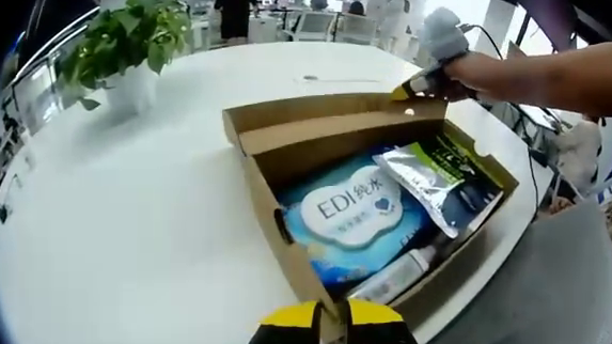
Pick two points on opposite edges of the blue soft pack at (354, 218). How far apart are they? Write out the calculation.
Physical span ≈ 11.3 cm
Edges: (325, 173), (385, 265)
Span in the image = sqrt((385 - 325)^2 + (265 - 173)^2) = 110 px
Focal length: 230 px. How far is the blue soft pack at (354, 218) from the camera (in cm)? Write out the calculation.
Depth = focal length * physical span / span in the image = 230 * 11.3 / 110 = 23.6 cm
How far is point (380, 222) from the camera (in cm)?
21.6
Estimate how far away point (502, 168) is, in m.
0.243
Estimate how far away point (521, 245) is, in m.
0.287
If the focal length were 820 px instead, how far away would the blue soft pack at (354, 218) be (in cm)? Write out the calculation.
Depth = focal length * physical span / span in the image = 820 * 11.3 / 110 = 84.2 cm
